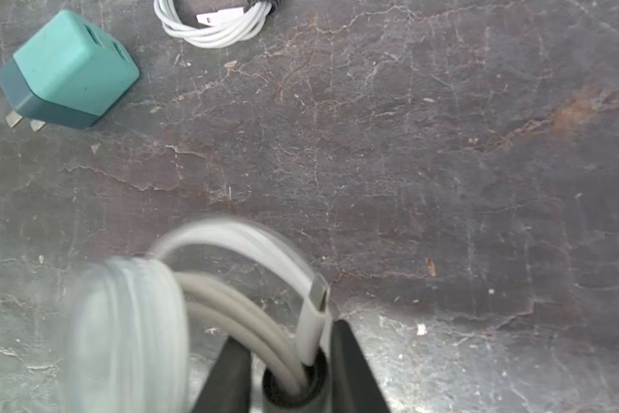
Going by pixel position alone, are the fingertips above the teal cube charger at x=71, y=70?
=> No.
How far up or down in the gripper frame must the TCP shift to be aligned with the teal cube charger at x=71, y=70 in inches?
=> 2.2 inches up.
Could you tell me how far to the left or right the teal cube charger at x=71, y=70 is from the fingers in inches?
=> 3.8 inches left.
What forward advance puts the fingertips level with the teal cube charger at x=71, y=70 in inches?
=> 3.4 inches.
